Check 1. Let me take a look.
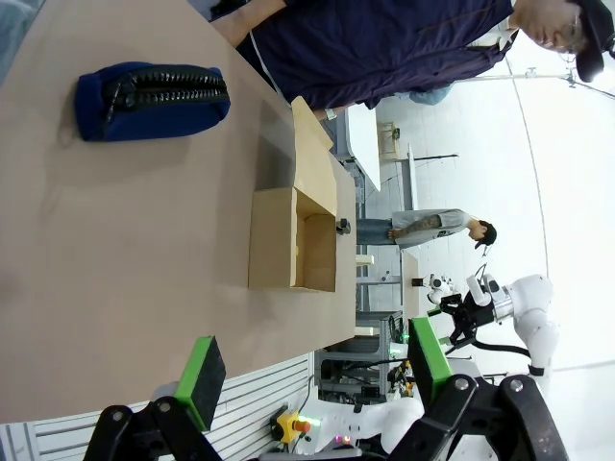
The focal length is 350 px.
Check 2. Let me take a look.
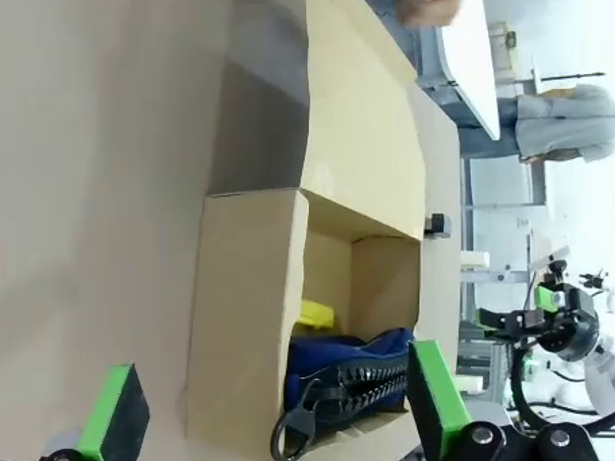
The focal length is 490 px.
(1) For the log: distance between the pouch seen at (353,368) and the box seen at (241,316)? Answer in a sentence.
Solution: As the crow flies, the pouch seen at (353,368) to the box seen at (241,316) is 0.09 m.
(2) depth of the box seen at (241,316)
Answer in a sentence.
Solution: Relative to the camera, the box seen at (241,316) sits at a depth of 0.32 m.
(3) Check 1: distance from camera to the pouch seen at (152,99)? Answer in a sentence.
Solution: The distance from the camera to the pouch seen at (152,99) is 0.31 m.
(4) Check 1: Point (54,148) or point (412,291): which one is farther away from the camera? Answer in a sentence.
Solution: Of the two, point (54,148) and point (412,291), the farther is point (412,291).
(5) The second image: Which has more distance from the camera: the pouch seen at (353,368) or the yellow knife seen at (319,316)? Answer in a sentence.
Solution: Comparing the yellow knife seen at (319,316) with the pouch seen at (353,368), the object at greater depth is the yellow knife.
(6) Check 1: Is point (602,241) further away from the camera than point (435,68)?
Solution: Yes
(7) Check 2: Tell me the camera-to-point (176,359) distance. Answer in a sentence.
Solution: The estimated depth of point (176,359) from the camera is 0.33 m.
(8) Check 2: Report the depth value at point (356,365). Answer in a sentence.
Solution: From where the picture was taken, point (356,365) is about 0.34 m away.
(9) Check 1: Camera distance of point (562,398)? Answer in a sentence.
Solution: Point (562,398) is at a depth of 3.00 m.
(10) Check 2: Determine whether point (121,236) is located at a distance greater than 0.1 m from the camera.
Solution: Yes
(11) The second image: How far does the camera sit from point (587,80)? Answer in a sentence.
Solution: Point (587,80) sits 3.46 m from the camera.
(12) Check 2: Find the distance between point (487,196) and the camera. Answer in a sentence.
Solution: The distance between the lens and point (487,196) is 3.66 m.
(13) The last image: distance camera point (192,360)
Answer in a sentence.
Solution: Point (192,360) is at a depth of 0.34 m.
